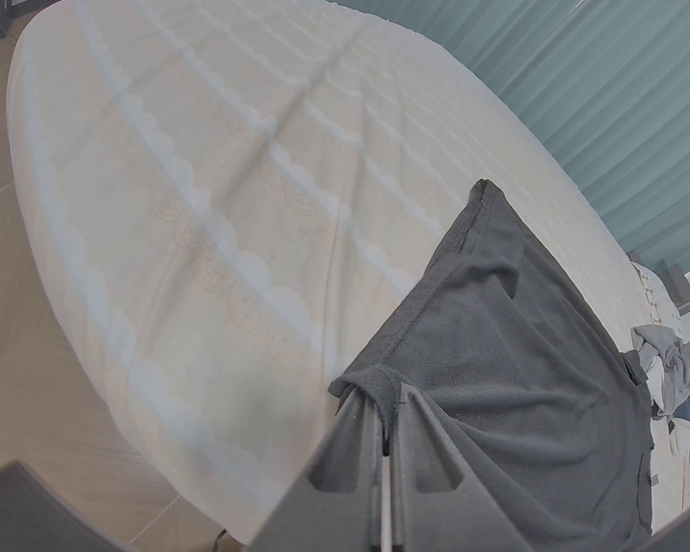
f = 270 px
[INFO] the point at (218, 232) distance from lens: 143 millimetres.
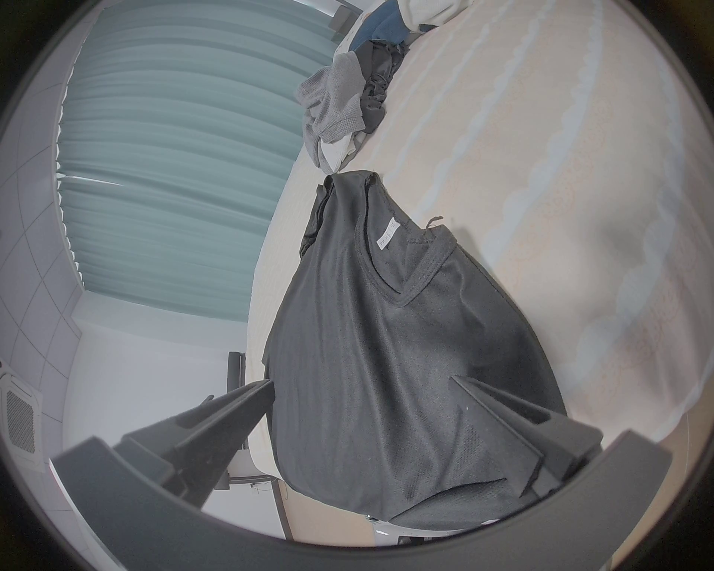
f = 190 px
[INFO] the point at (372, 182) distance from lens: 226 millimetres.
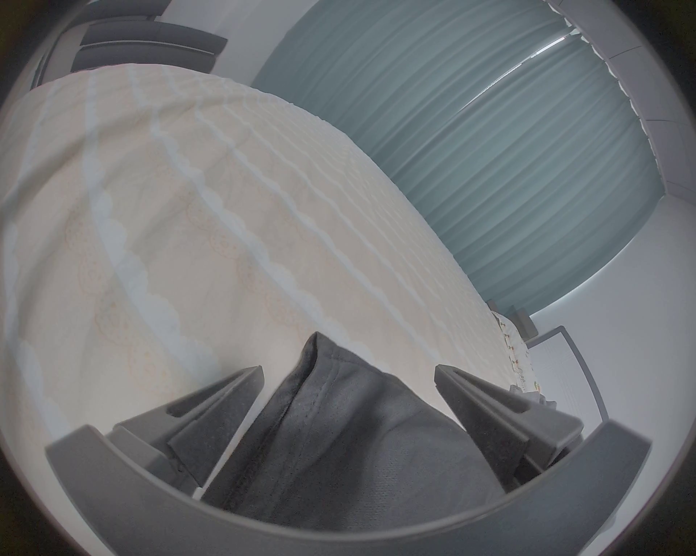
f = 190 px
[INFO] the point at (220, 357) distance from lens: 77 millimetres.
